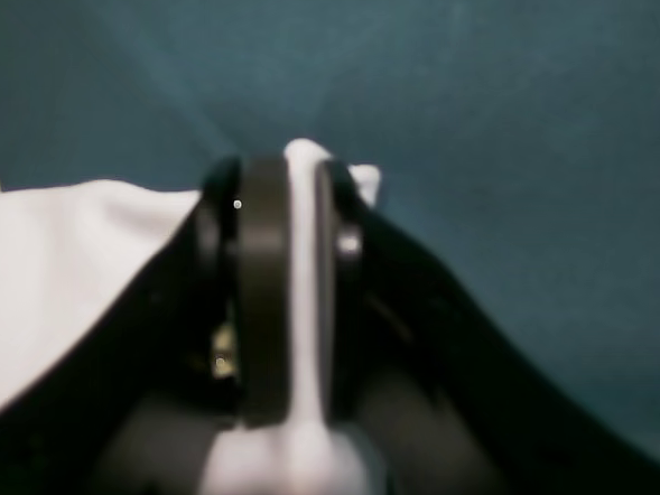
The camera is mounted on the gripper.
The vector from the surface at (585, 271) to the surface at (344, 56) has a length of 71 mm.
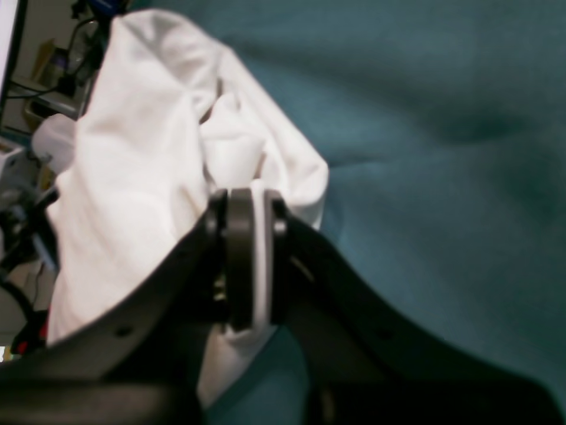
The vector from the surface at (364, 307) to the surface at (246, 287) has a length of 37 mm.
